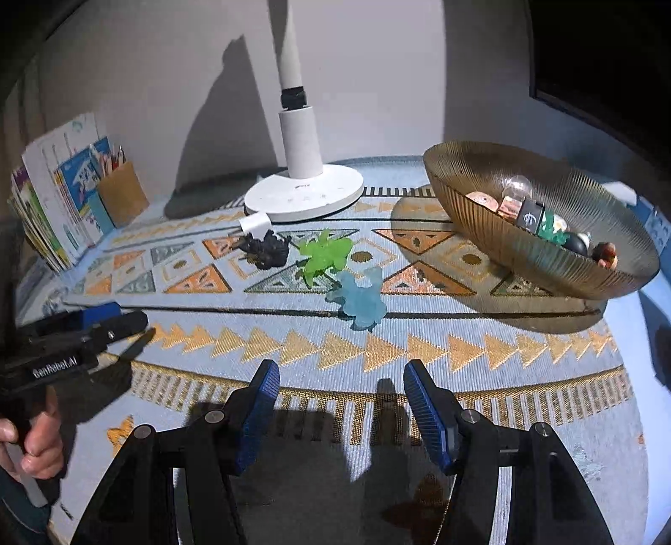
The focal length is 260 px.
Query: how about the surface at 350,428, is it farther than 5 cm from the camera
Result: yes
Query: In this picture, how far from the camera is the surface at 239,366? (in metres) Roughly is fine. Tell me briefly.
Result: The surface at 239,366 lies at roughly 0.15 m from the camera.
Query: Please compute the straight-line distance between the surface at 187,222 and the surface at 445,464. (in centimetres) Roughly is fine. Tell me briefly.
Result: Measured point to point, the surface at 187,222 and the surface at 445,464 are 40 cm apart.
